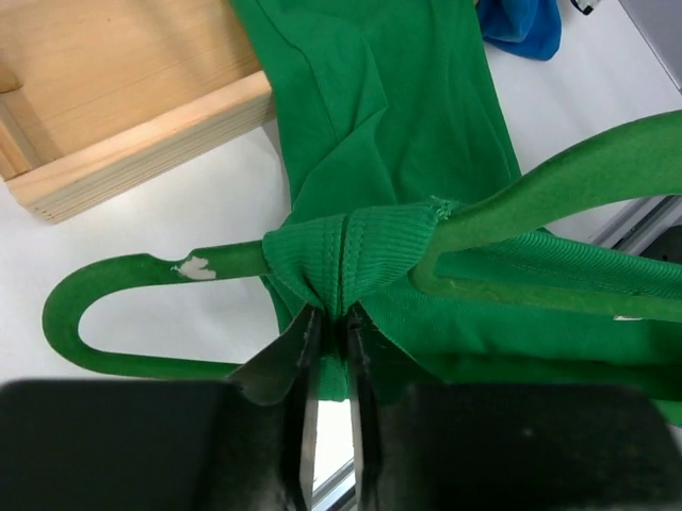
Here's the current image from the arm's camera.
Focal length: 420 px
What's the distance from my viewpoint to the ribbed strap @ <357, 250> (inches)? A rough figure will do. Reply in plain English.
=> The distance between the lens and the ribbed strap @ <357, 250> is 5 inches.
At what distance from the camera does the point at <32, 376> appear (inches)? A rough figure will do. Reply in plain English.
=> In camera coordinates, the point at <32, 376> has a depth of 10 inches.
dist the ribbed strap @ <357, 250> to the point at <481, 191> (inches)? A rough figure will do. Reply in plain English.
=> Between the ribbed strap @ <357, 250> and the point at <481, 191>, the distance is 9 inches.
